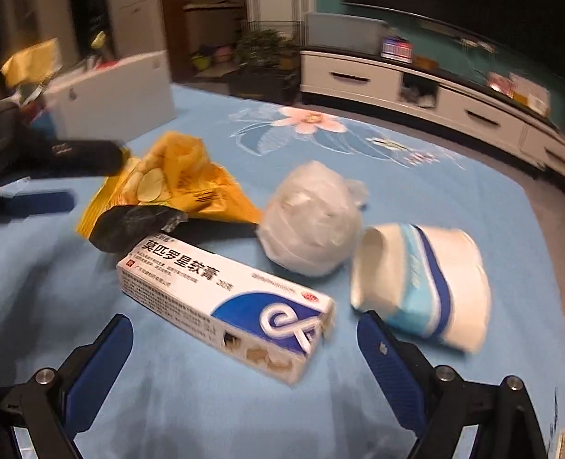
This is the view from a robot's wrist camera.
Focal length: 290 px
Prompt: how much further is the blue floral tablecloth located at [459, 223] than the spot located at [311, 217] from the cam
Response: 7.8 centimetres more distance.

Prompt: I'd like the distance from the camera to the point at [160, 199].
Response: It's roughly 17.2 centimetres from the lens.

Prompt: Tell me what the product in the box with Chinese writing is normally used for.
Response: It is an ointment that is applied to the skin to treat bacterial infections.

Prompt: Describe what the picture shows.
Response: Gripper fingers reach over a blue floral tablecloth holding a white and blue ointment box, a yellow wrapper, a crumpled white wad and a white roll-shaped object with blue stripes, with a white cabinet in the background.

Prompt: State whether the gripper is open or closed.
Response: The gripper is open.

